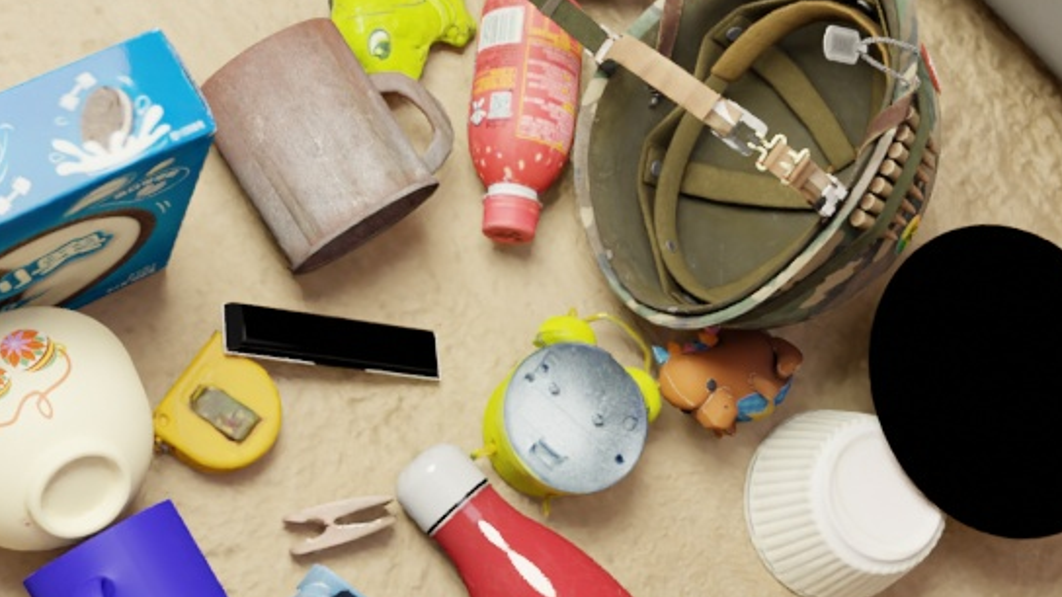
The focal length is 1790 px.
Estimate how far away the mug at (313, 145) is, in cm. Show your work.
Edge pixels: (270, 34), (389, 227)
Physical size ≈ 11.9 cm
Apparent size = √((389 - 270)² + (227 - 34)²) = 227 px
Distance = focal length · physical size / apparent size = 1790 · 11.9 / 227 = 93.8 cm
